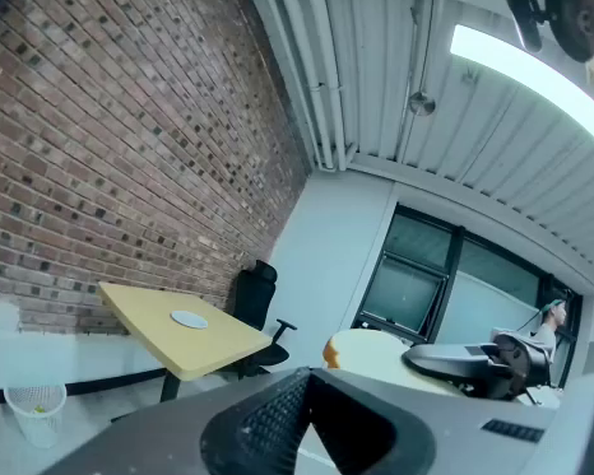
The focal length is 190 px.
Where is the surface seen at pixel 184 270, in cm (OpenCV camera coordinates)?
(-78.4, 20.8, 122.5)

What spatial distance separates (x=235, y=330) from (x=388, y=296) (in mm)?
1964

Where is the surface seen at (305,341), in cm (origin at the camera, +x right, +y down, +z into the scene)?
(7.8, 107.8, 179.8)

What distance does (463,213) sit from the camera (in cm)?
197.3

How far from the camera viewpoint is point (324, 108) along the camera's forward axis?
1.749 m

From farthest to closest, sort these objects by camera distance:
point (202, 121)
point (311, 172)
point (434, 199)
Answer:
point (311, 172)
point (434, 199)
point (202, 121)

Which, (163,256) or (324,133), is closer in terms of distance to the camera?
(163,256)

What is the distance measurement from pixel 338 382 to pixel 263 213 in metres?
1.905

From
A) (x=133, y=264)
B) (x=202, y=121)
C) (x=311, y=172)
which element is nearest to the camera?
(x=133, y=264)

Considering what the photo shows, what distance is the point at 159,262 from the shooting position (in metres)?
1.043

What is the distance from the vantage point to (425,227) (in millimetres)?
2378

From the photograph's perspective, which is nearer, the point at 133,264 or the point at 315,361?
the point at 133,264

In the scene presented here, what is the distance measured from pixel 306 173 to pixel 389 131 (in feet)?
3.663

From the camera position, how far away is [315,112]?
1704mm

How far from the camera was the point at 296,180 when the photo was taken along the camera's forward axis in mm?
2322

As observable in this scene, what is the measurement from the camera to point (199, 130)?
105.5 cm

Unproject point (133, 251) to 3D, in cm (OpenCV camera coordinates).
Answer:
(-88.2, 4.3, 87.3)

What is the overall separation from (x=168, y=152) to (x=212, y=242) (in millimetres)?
703

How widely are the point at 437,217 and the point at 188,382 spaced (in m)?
3.413

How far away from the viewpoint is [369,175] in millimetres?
2430

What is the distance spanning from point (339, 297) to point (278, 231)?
1.040 metres

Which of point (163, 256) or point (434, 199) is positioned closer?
point (163, 256)

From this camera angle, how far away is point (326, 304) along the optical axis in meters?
1.901
